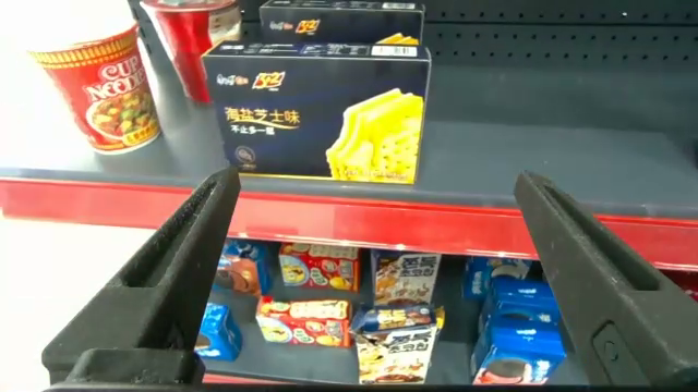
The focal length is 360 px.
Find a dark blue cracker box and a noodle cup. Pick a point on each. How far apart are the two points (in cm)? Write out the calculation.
Dark blue cracker box: pixel (322, 114), depth ≈ 29.1 cm
Noodle cup: pixel (97, 87), depth ≈ 31.8 cm
Difference in the image plane ≈ 20.9 cm
Depth difference = 31.8 − 29.1 = 2.7 cm
Total distance = √(difference in the image plane² + depth difference²) = √(20.9² + 2.7²) = 21.1 cm
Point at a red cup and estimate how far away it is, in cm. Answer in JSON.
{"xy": [191, 34], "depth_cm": 39.4}
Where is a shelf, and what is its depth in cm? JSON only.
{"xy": [578, 131], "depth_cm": 38.2}
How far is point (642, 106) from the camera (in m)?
0.421
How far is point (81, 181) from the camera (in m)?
0.338
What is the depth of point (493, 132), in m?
0.384
